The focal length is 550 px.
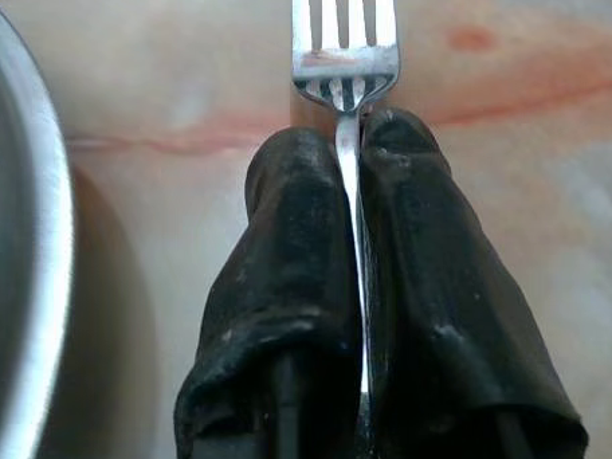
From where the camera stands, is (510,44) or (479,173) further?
(510,44)

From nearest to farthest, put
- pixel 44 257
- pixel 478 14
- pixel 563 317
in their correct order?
pixel 44 257, pixel 563 317, pixel 478 14

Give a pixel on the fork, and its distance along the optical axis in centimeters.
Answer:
(346, 63), 11.8 centimeters

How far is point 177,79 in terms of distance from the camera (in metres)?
0.125

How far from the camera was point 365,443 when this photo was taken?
0.253ft

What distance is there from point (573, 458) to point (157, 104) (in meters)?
0.104

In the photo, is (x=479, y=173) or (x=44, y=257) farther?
(x=479, y=173)

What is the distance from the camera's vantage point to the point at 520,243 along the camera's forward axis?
10.5 cm

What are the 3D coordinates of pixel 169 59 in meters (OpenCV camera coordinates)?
(-0.032, -0.040, 0.128)

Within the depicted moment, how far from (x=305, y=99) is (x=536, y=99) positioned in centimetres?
5.5

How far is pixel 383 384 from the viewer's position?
0.230 ft

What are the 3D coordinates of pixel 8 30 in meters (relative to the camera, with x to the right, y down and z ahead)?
(-0.051, -0.034, 0.094)

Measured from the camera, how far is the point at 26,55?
91 millimetres

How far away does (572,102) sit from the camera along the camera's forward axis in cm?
12.5

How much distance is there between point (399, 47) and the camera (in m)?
0.120

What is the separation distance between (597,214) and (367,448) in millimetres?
71

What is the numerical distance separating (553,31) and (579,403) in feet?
0.317

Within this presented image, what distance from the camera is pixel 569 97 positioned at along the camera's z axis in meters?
0.126
